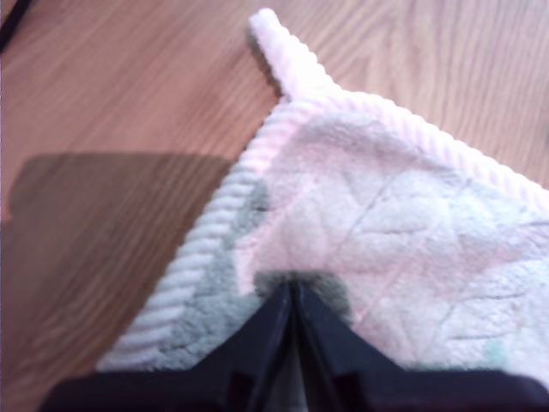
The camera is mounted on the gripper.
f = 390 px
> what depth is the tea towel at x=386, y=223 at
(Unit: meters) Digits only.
0.135
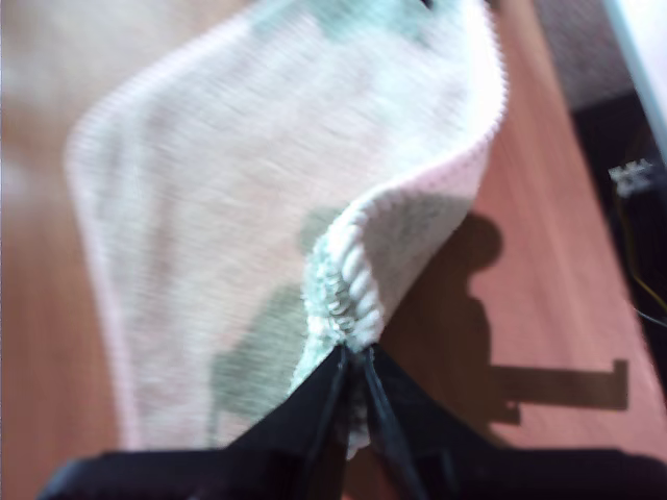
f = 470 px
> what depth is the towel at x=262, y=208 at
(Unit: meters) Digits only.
0.264
